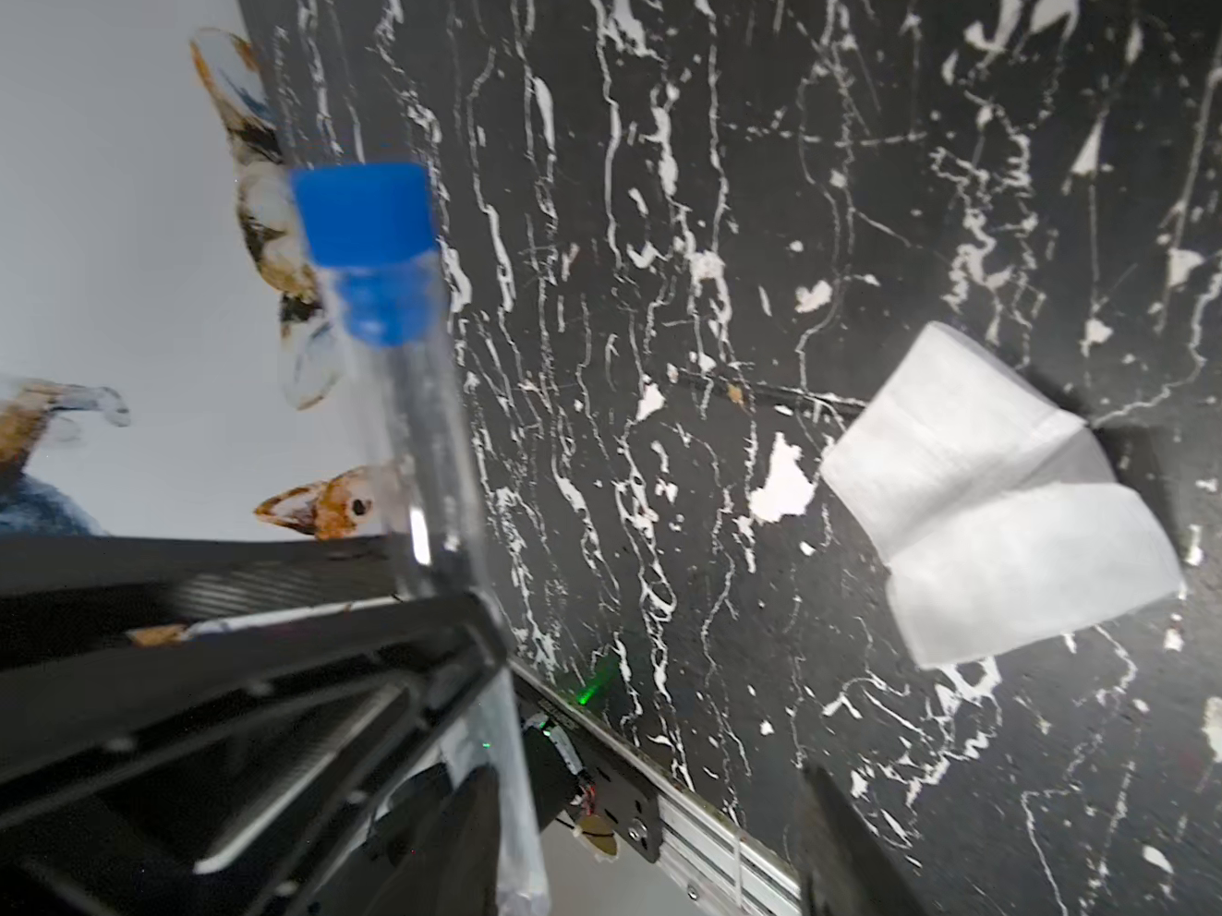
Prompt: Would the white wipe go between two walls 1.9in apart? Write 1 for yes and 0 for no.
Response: 0

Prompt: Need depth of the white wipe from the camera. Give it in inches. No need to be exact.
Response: 7in

